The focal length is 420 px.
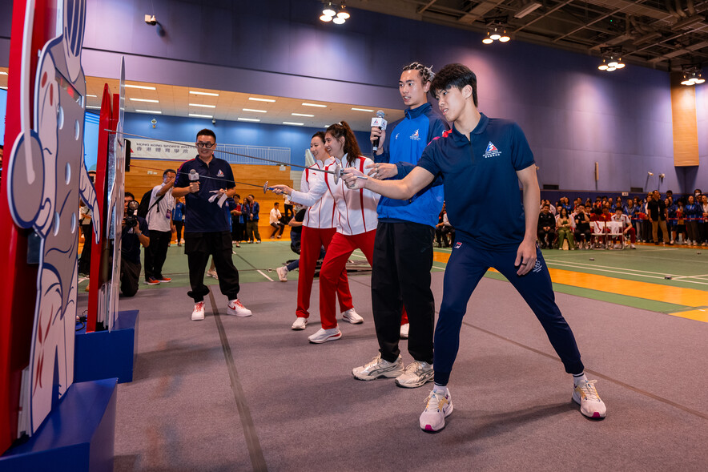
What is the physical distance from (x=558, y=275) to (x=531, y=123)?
1274 centimetres

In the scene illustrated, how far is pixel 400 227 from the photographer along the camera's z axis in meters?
2.45

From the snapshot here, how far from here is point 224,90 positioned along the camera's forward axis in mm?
14125

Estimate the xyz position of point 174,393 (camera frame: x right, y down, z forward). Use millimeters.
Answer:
(-998, 872, 2314)

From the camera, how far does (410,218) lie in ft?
7.99

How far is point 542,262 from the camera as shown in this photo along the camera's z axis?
6.58ft

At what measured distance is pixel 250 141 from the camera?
71.6 feet

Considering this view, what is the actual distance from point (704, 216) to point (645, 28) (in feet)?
28.2

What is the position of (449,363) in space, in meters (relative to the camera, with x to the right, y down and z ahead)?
(0.46, 0.61, 2.00)

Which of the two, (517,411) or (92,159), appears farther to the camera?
(92,159)

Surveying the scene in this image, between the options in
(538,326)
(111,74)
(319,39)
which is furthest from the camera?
(319,39)

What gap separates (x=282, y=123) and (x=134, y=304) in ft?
60.6

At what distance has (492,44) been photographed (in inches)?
690

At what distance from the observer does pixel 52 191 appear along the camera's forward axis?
3.97 ft

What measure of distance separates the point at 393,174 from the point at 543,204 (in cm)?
1211

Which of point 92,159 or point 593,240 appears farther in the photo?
point 92,159

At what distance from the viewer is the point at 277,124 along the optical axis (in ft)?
72.1

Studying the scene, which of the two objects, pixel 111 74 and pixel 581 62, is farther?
pixel 581 62

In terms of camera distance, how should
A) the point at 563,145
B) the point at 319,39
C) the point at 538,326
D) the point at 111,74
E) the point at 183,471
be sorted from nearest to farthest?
the point at 183,471 < the point at 538,326 < the point at 111,74 < the point at 319,39 < the point at 563,145

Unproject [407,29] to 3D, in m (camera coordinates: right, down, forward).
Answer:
(2.05, -7.94, 16.02)

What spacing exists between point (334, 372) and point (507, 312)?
2.27 meters

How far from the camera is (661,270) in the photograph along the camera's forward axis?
7461 millimetres

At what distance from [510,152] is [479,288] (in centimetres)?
389
